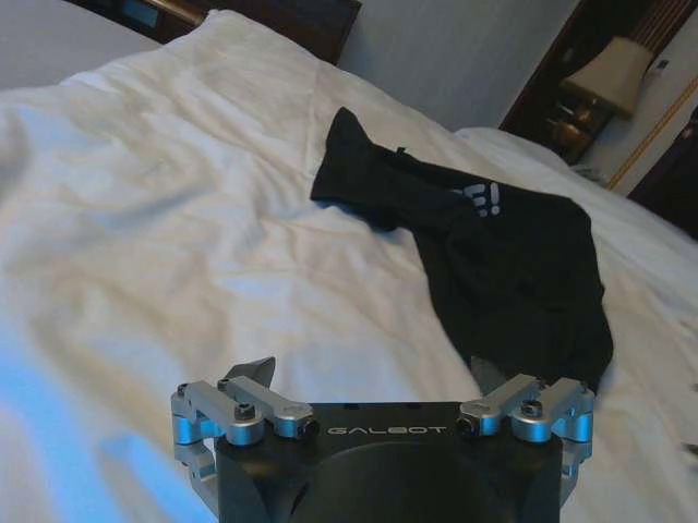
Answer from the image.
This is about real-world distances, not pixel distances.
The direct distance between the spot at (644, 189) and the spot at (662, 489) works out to 2276 mm.
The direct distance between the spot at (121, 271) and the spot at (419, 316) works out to 238 mm.
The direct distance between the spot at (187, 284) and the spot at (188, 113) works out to 315 mm.
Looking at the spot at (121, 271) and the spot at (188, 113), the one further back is the spot at (188, 113).
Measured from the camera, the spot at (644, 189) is 2177 mm away.
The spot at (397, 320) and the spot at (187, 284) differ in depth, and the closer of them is the spot at (187, 284).
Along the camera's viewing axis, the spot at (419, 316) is 381 mm out.
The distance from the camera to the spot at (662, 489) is 361 mm.
